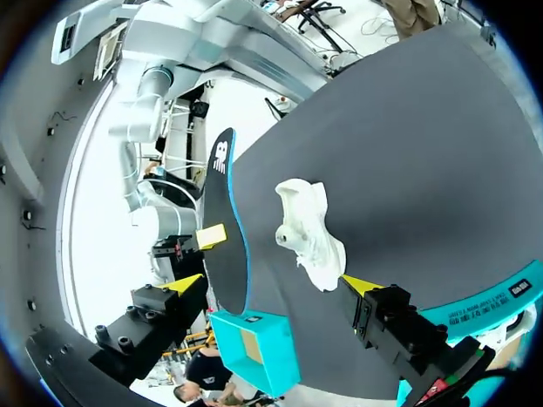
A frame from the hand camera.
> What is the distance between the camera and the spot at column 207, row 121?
Around 320.9 cm
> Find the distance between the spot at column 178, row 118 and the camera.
Around 356.7 cm
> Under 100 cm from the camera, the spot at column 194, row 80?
Yep
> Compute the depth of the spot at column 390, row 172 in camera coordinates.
Around 34.1 cm
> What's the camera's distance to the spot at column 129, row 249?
Around 224.4 cm
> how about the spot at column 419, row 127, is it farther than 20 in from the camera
Nope
